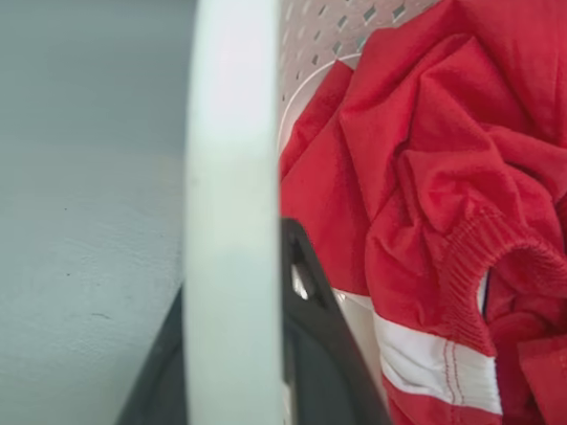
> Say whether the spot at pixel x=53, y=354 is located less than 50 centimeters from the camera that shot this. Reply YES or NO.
YES
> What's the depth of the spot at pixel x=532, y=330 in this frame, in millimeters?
~169 millimeters
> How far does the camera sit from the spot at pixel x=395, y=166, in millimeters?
~172 millimeters
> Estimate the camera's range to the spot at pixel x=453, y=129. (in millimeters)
~166 millimeters
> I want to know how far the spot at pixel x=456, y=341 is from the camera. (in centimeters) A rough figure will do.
~16 centimeters
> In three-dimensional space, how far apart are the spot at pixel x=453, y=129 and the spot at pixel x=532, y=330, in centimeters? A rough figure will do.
~7 centimeters
